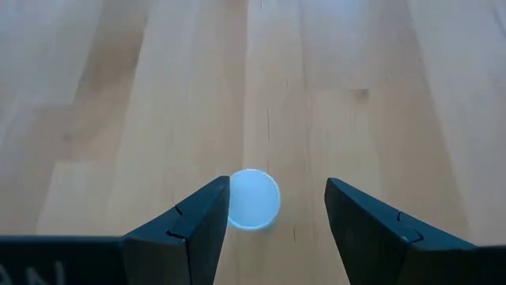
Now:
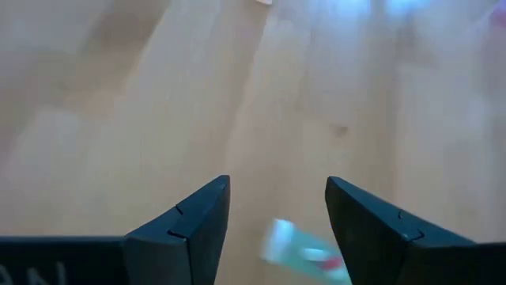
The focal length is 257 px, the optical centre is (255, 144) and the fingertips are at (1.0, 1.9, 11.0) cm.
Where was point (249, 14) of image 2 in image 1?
[230, 5]
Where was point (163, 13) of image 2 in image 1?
[145, 29]
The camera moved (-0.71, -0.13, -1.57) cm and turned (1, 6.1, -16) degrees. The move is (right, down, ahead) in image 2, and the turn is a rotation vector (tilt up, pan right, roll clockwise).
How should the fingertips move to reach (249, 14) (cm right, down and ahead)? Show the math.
In image 1: (230, 5)
Lens distortion: small
With the camera's turn undone = (230, 5) rotated by (-1, -6.1, 16) degrees = (242, 4)
Disparity in y = 4 − 14 = -10 px
Pixels from centre = 4 − 144 = -140 px
Depth = (focal length × move down − pixels from centre × move ahead) / disparity = (257 × (-0.13) − (-140) × (-1.57)) / (-10) = (-33.41 − 219.8) / (-10) = -253.21 / (-10) = 25.3 cm
Right of the camera = (x − centre x) × depth / focal length = (249 − 255) × 25.3 / 257 = -0.6 cm
Down from the camera = (y − centre y) × depth / focal length = (14 − 144) × 25.3 / 257 = -12.8 cm
Offset = (right, down, depth) − fingertips = (-0.6, -12.8, 25.3) − (1.0, 1.9, 11.0) = (-1.6, -14.7, 14.3) cm
Between the fingers? no
